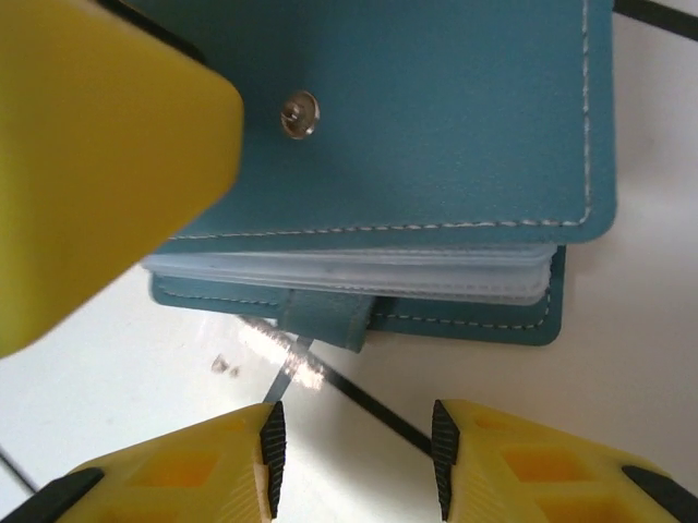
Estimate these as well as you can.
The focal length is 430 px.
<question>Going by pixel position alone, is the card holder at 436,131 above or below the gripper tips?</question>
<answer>above</answer>
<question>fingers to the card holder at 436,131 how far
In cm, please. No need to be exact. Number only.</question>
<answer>6</answer>
